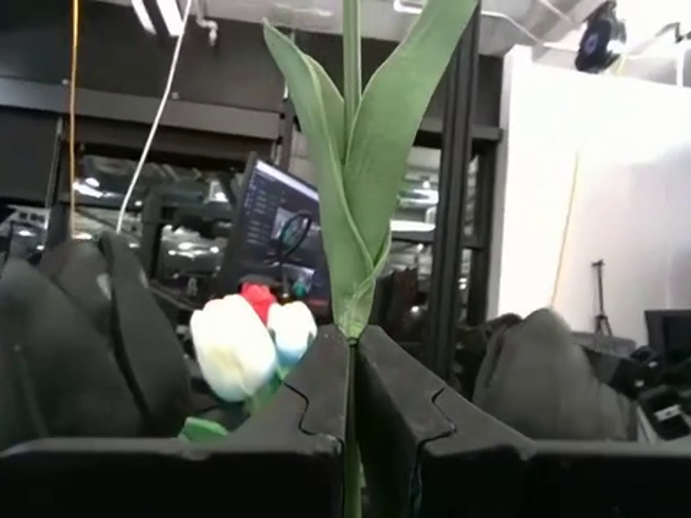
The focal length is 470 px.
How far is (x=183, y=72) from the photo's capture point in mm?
2938

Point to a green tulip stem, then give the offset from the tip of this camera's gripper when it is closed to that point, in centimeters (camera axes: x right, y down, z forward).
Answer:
(350, 310), offset (-0.1, -0.8, 0.0)

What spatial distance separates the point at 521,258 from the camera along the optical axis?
9.525ft

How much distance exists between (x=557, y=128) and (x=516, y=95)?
30.9cm

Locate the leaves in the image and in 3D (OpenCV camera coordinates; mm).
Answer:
(370, 158), at (6, -24, 111)

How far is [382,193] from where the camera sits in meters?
0.11

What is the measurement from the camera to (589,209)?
9.302 ft

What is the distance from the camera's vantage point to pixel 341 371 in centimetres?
7.9

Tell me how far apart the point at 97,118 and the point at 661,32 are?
3206 millimetres

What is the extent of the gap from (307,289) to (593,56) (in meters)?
2.07

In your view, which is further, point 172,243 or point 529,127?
point 529,127

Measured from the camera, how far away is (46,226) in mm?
2949

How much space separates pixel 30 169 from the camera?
2882 millimetres

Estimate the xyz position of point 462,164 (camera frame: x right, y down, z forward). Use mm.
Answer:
(172, -140, 706)

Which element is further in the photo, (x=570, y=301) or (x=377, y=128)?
(x=570, y=301)

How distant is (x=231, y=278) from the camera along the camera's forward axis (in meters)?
0.99

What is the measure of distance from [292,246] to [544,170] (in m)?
2.16

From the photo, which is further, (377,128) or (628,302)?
(628,302)

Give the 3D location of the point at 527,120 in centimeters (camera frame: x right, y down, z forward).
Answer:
(106.4, -81.7, 282.1)
